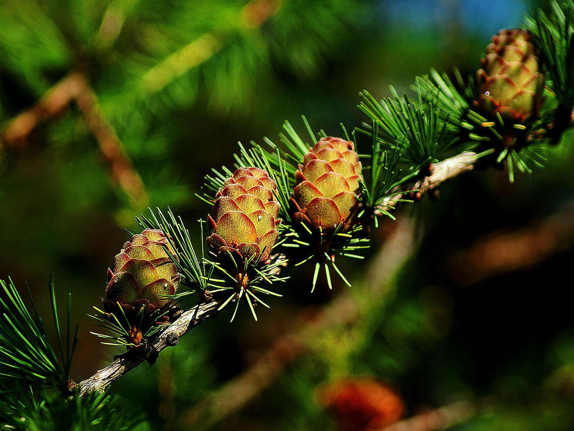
Operator: Guess how far point [468, 128] is from the lens. In mm, please.
Robot: Close to 196 millimeters.
Operator: Which object, point [260, 238] or point [469, 126], has more distance to the camera?
Robot: Point [469, 126], I'd say.
Operator: How far into the scene is the pine cone located at [245, 216], counting from the camera (mm)?
Robot: Close to 158 millimeters.
Operator: Tell me how far it is between point [148, 347] and the pine cone located at [245, 216]. In mm, please.
Robot: Looks like 48 millimeters.
Operator: Check whether the distance from the camera to point [148, 347] is below 80 millimeters. True or false?
Robot: false
